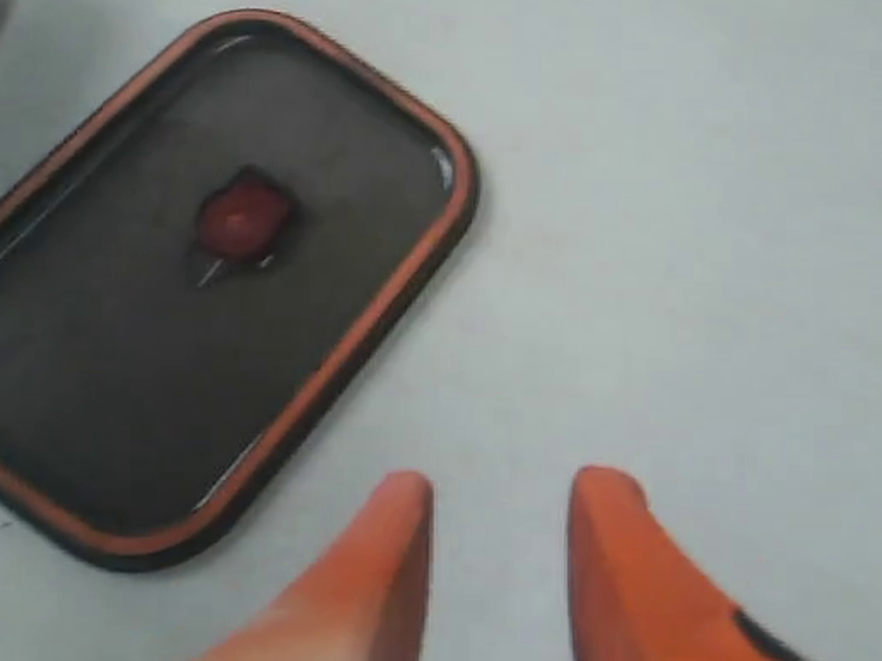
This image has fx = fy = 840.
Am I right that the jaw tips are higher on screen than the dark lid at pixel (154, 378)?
No

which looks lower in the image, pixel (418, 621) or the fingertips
Pixel (418, 621)

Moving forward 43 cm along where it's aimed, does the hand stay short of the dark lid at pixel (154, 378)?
No

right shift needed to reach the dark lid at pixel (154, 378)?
No

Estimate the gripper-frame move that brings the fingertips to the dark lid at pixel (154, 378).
Left by 13.4 cm, down by 6.8 cm, forward by 19.7 cm

